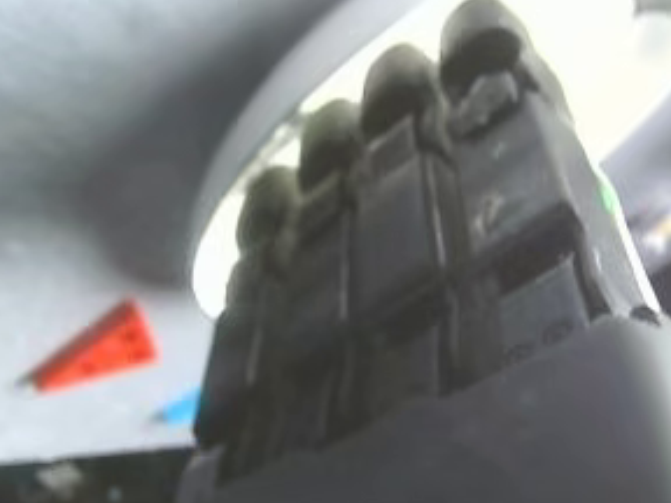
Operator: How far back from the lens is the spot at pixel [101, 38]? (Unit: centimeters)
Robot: 16.2 centimetres
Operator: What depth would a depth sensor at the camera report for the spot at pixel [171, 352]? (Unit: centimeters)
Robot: 34.1 centimetres
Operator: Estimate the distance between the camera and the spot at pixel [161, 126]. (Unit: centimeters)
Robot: 19.9 centimetres
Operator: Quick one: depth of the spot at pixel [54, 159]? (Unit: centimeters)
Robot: 18.6 centimetres
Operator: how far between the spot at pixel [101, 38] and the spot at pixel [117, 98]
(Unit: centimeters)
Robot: 2.1 centimetres
